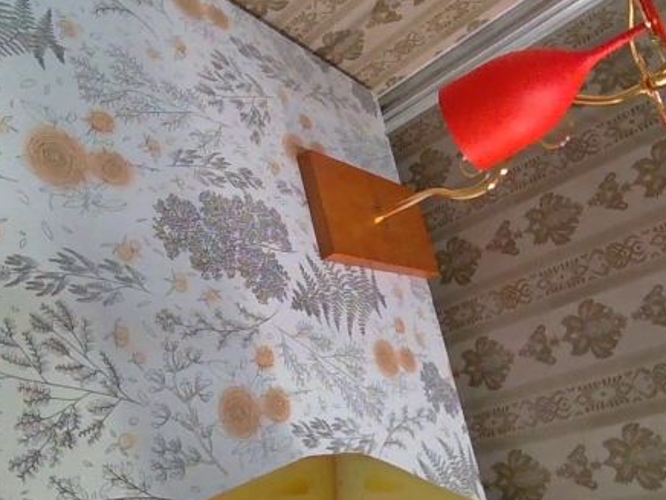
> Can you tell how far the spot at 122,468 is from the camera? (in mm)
351 mm
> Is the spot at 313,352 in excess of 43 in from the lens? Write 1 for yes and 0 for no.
0
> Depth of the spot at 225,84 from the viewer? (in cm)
59.0 cm
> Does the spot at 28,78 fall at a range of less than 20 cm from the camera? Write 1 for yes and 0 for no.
0
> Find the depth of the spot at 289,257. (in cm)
55.8 cm
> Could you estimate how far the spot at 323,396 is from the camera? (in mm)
516 mm
